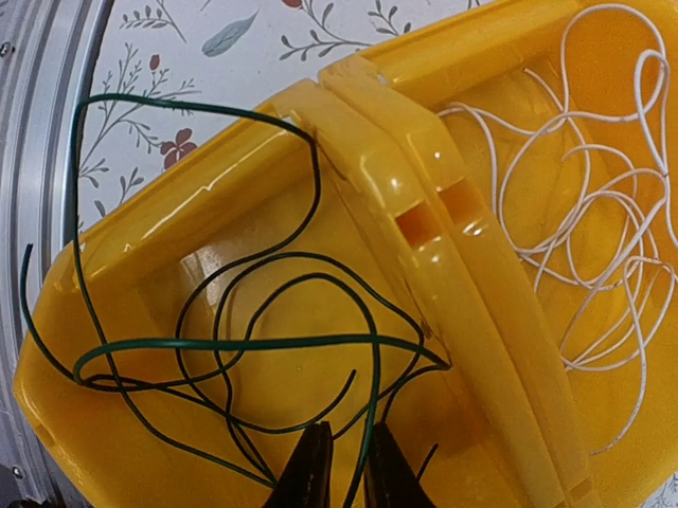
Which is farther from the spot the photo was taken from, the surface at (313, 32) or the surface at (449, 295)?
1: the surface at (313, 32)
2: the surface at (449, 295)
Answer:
1
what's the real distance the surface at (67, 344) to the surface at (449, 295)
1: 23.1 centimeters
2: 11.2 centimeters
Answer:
2
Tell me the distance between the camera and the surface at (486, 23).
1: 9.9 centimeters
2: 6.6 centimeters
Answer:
1
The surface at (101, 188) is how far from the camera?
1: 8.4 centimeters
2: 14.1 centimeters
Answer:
2
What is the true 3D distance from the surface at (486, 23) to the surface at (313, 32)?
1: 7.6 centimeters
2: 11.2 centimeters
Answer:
1
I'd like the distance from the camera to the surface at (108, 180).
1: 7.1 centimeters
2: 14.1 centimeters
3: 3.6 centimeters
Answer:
2
